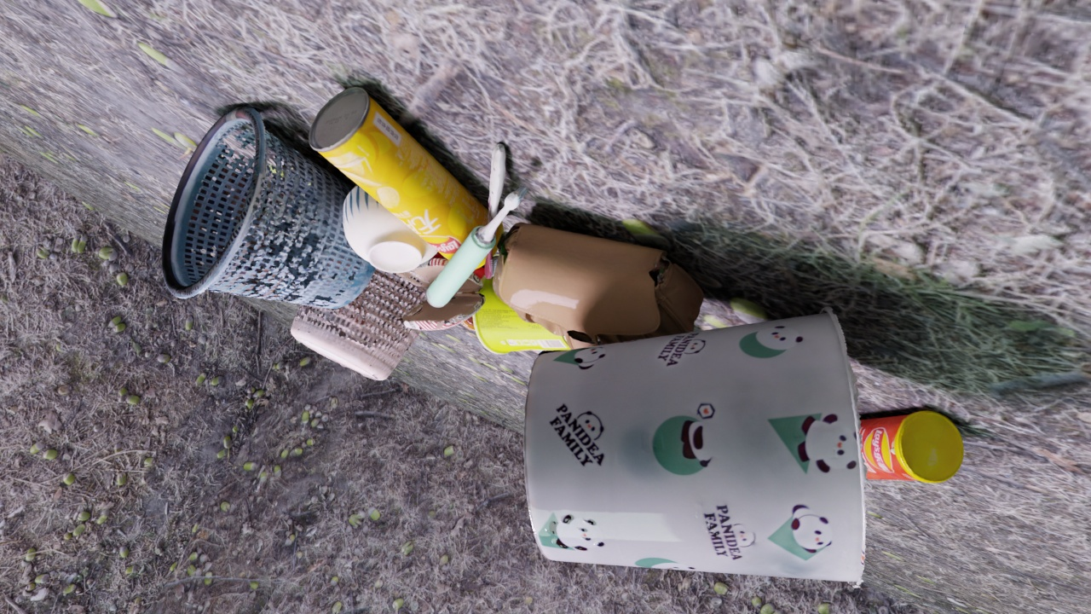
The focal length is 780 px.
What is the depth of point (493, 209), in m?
0.731
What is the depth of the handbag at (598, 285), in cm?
76.7
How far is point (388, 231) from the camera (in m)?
0.824
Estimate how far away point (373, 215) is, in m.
0.911
